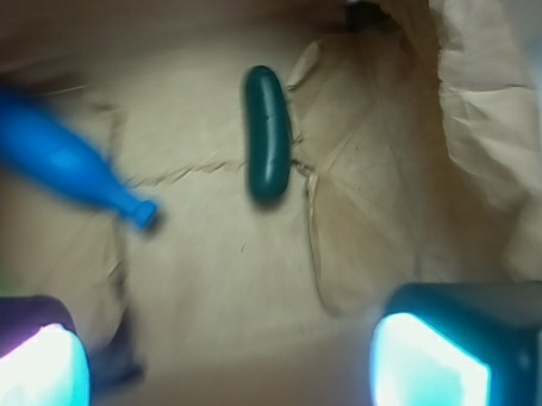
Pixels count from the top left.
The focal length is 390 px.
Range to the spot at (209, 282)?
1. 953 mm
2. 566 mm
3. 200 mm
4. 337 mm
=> 3
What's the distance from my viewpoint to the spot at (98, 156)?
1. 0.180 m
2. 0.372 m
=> 1
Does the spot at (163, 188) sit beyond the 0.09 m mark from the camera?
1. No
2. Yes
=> 2
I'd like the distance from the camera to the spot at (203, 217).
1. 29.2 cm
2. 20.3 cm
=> 2
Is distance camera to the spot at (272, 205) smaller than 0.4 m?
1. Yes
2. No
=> 1
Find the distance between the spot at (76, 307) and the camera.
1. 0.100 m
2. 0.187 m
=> 2
